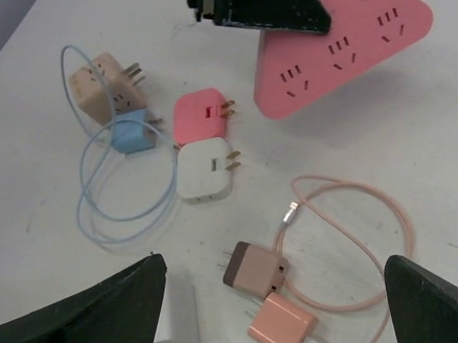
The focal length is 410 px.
Q1. Where is the pink plug near (201, 116) left-right relative to the gripper fingers, and how far?
A1. left by 8.1 cm

Q2. Give me the fingertip distance to the white plug near (203, 168).
A2. 28.4 cm

Q3. From the jaws, how far left or right is the white charger?
A3. left by 9.1 cm

Q4. How should I move, left or right, to get my gripper in line with the brown plug near (255, 269)?
A4. left

Q5. Should the TCP slide left or right to align with the pink triangular power strip?
A5. right

Q6. Robot, how far are your fingertips from the orange plug near (282, 327)?
A6. 18.7 cm

